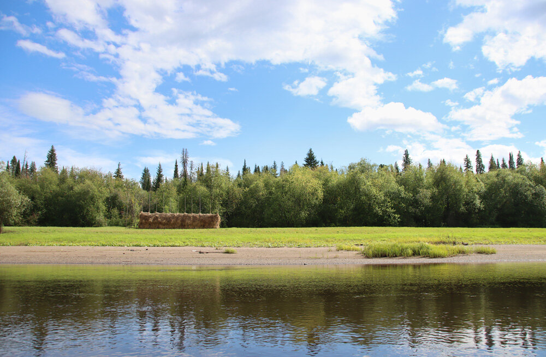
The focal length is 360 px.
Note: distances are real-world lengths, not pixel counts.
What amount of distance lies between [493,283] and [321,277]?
8.03 meters

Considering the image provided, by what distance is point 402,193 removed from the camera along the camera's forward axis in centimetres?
7169

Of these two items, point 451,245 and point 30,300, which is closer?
point 30,300

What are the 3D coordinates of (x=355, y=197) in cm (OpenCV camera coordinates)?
(1670, 388, 7269)

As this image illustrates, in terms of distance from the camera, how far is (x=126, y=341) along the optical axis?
9203 mm

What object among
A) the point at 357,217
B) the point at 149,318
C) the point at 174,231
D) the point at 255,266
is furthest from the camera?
the point at 357,217

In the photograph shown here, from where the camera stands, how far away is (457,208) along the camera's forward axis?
7219 cm

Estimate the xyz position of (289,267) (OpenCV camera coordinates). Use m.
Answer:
(1.03, 5.71, 22.80)

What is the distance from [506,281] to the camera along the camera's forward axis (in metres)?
17.2

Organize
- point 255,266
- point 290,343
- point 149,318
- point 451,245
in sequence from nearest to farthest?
1. point 290,343
2. point 149,318
3. point 255,266
4. point 451,245

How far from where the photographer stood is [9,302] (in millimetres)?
12914

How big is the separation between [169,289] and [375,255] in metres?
16.9

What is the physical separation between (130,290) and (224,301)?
4.72 meters

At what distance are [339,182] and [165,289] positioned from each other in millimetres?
63603

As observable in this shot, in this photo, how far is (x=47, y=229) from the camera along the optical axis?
47562mm

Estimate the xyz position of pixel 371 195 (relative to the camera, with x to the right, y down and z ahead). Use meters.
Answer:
(19.43, 3.46, 70.94)

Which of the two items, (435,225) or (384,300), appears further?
(435,225)

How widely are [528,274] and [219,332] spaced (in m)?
17.8

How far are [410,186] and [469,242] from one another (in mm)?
43275

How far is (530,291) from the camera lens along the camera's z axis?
14.9 metres

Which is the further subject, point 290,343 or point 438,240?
point 438,240

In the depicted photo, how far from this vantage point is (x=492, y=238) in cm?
3638

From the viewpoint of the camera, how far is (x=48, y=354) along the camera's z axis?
827 cm
